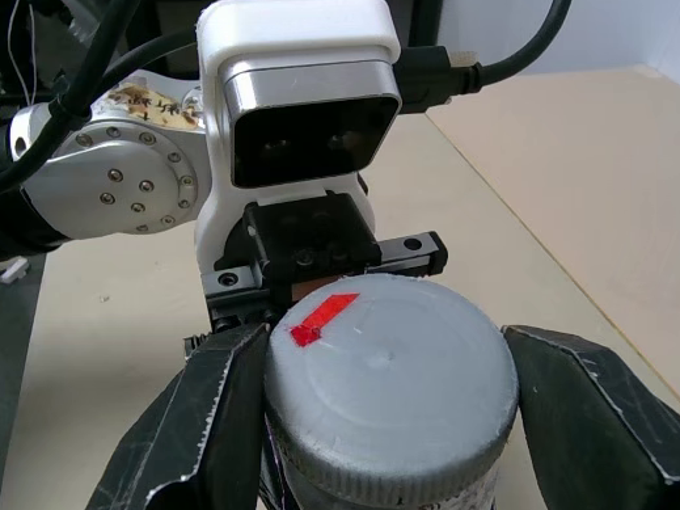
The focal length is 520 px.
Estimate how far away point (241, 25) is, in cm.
11.6
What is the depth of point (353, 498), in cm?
8.3
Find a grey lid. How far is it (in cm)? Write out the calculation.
Position in the image: (393, 411)
Endpoints: (266, 390), (516, 390)
Span in the image = 516 − 266 = 250 px
Physical span ≈ 4.4 cm
Depth = focal length × physical span / span in the image = 520 × 4.4 / 250 = 9.2 cm
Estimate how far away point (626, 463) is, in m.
0.06
